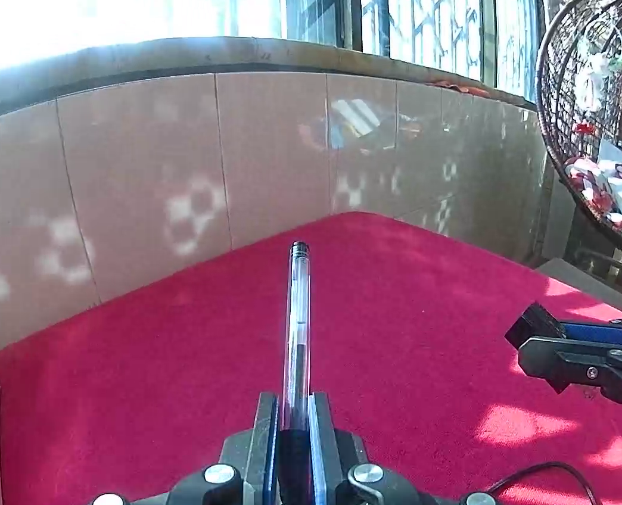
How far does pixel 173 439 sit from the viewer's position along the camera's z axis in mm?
225

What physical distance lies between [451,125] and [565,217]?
125.5cm

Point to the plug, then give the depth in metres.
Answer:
[532, 323], 0.149 metres

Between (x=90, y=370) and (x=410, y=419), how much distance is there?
0.935 ft

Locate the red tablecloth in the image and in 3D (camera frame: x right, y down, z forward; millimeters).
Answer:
[416,332], at (103, 75, 339)

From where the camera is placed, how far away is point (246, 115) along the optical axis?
0.47m

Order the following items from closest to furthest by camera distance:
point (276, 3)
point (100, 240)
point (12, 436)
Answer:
1. point (12, 436)
2. point (100, 240)
3. point (276, 3)

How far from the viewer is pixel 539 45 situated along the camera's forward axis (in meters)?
1.63

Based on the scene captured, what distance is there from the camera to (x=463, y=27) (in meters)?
1.22

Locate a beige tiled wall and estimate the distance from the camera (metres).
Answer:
[154,183], 0.407 metres

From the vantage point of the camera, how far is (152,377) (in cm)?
28.2

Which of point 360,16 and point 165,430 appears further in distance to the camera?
point 360,16

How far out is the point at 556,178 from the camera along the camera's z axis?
1545 mm

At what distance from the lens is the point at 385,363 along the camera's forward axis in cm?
30.0

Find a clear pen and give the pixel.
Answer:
[298, 320]

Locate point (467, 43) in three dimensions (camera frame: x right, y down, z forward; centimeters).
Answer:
(65.5, -90.2, 126.5)

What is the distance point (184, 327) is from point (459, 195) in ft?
2.92

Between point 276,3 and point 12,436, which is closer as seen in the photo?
point 12,436

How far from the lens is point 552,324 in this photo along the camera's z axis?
0.15 meters

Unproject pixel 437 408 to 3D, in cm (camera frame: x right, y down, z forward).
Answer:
(9.9, 11.6, 25.2)

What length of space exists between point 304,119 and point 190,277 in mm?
290
